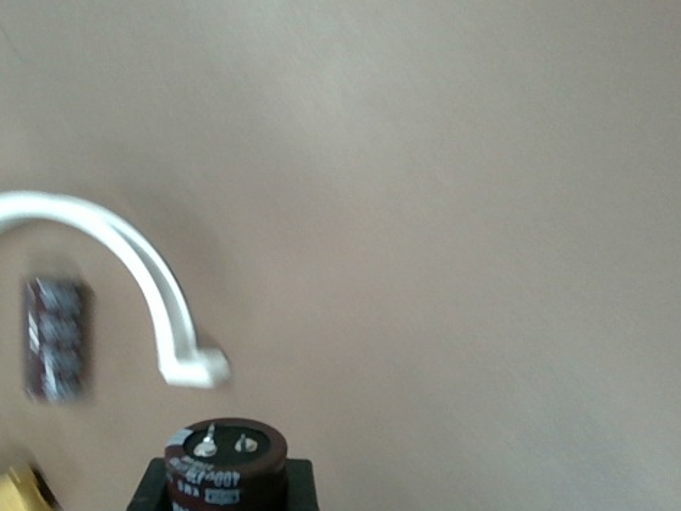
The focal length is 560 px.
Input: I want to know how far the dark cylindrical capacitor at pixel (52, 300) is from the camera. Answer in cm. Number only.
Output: 28.2
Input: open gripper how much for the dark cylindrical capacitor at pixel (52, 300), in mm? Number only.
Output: 30
